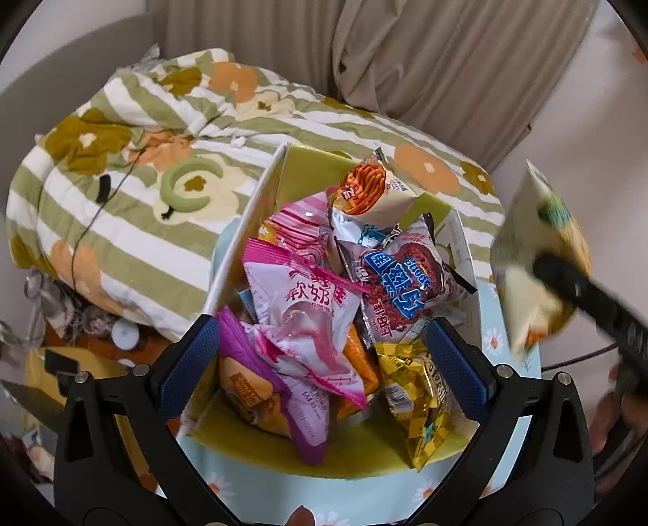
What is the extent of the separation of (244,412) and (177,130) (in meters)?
0.810

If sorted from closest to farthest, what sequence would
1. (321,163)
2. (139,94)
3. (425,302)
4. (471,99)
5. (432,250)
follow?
1. (425,302)
2. (432,250)
3. (321,163)
4. (139,94)
5. (471,99)

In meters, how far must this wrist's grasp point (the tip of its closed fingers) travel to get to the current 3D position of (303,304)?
0.024

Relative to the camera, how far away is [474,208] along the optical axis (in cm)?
86.8

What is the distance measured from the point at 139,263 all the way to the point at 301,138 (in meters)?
0.626

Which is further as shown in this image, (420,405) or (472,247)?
(472,247)

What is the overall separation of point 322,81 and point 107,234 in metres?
1.152

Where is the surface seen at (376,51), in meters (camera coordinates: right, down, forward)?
(0.241, -0.869, 0.840)

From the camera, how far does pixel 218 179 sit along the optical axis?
2.035 ft

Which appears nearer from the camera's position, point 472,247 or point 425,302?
point 425,302

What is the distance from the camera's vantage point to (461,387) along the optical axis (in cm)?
7.1

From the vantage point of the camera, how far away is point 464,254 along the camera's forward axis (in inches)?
10.99

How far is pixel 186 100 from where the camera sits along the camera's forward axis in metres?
0.637

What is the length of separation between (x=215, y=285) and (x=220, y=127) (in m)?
0.741

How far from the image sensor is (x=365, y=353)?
0.193 meters

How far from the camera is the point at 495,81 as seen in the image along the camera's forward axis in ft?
2.756

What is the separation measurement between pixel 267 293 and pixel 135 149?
2.490 ft

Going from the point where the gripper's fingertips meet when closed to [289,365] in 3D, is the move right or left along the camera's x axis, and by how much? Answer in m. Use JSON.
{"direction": "left", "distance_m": 0.021}

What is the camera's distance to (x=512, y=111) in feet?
2.997

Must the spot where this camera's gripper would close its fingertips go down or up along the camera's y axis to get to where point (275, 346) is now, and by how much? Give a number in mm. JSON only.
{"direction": "down", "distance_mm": 25}

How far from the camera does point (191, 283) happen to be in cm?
47.7

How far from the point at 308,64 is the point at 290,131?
0.562m

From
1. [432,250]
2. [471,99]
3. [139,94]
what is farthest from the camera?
[471,99]

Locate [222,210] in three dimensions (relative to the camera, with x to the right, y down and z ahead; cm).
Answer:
(-24.5, -9.0, 57.8)

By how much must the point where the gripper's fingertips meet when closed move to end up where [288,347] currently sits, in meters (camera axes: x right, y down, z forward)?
(-0.020, 0.024, 0.008)

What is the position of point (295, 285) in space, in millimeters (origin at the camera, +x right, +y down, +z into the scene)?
(-17, 25, 160)

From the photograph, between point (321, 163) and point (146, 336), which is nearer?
point (321, 163)
